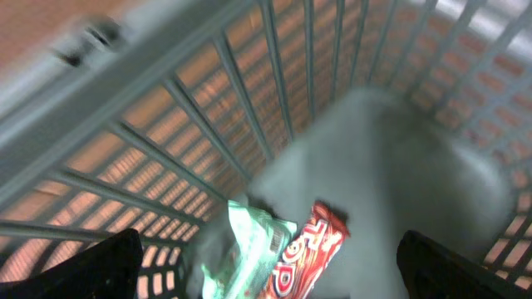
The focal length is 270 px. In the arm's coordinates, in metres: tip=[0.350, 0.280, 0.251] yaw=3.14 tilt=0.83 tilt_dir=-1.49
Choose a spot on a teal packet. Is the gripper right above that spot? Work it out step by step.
Teal packet: pixel (264, 233)
Going straight down, the gripper lands at: (282, 252)
Error right in the image ≈ -0.018 m
Error up in the image ≈ 0.019 m
Image right, in the arm's axes = (cos(yaw), sin(yaw)) = (cos(3.14), sin(3.14)) = (-1.000, 0.002)
Image up, in the arm's axes = (-sin(yaw), cos(yaw)) = (-0.002, -1.000)
Move = error right × image right + error up × image up = -0.018 × (-1.000, 0.002) + 0.019 × (-0.002, -1.000) = (0.018, -0.019) m
Goal = tip + move = (0.350, 0.280) + (0.018, -0.019) = (0.368, 0.261) m
Distance to move = √(0.018² + (-0.019)²) = 0.026 m
Lined up (within 0.02 m)? 0.026 ≥ 0.02, so no
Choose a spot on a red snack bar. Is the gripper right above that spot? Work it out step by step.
Red snack bar: pixel (311, 250)
Going straight down, the gripper lands at: (282, 252)
Error right in the image ≈ 0.030 m
Error up in the image ≈ 0.002 m
Image right, in the arm's axes = (cos(yaw), sin(yaw)) = (cos(3.14), sin(3.14)) = (-1.000, 0.002)
Image up, in the arm's axes = (-sin(yaw), cos(yaw)) = (-0.002, -1.000)
Move = error right × image right + error up × image up = 0.030 × (-1.000, 0.002) + 0.002 × (-0.002, -1.000) = (-0.030, -0.002) m
Goal = tip + move = (0.350, 0.280) + (-0.030, -0.002) = (0.320, 0.278) m
Distance to move = √((-0.030)² + (-0.002)²) = 0.030 m
Lined up (within 0.02 m)? 0.030 ≥ 0.02, so no
